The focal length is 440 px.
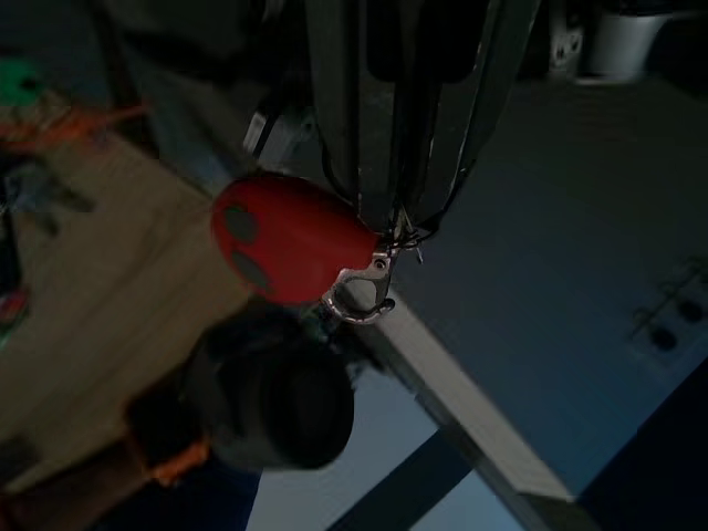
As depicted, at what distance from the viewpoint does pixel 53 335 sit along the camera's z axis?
347mm

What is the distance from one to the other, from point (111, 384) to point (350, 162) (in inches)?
19.95

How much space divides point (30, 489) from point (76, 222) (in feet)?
1.528

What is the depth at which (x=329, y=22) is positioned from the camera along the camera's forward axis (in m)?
0.063

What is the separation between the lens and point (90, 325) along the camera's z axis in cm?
36.8

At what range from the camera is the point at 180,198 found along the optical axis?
316 millimetres

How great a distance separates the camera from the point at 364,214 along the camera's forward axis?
3.52 inches

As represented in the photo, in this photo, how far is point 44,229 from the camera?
25.6cm

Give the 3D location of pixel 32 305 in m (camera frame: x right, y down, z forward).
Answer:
(-0.227, 0.022, 0.305)

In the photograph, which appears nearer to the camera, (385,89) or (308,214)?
(385,89)

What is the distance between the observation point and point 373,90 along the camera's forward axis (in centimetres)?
6.7

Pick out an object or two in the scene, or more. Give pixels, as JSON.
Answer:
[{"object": "silver clasp", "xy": [363, 295]}, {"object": "red fob", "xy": [289, 253]}]

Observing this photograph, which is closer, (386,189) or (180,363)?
(386,189)

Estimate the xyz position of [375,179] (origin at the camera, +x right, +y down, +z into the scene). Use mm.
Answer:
(4, -17, 81)

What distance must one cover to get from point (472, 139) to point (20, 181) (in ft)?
0.797

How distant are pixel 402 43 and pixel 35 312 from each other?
348 millimetres

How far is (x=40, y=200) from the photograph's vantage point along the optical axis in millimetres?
238
